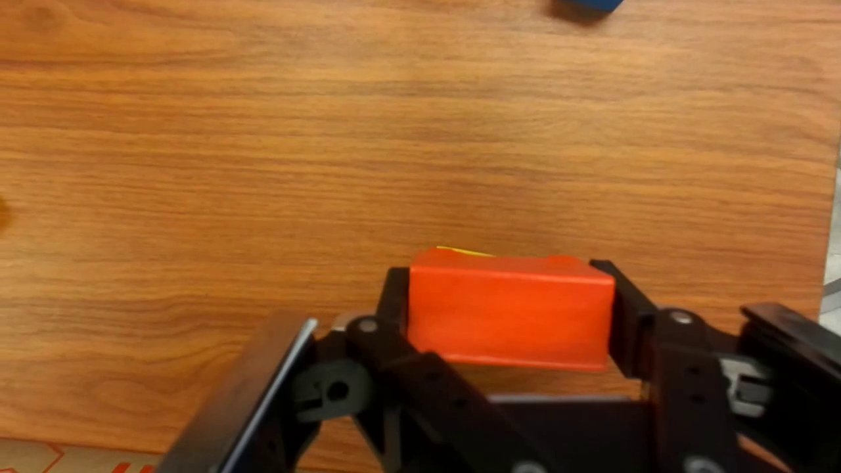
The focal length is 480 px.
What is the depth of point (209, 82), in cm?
24.5
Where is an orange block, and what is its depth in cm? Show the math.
Position in the image: (503, 311)
Opposite edges: (506, 364), (513, 257)
Span in the image = √((513 - 506)² + (364 - 257)²) = 107 px
Actual span ≈ 3.4 cm
Distance = focal length × actual span / span in the image = 480 × 3.4 / 107 = 15.3 cm
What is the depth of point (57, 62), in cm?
24.9
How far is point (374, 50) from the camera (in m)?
0.238
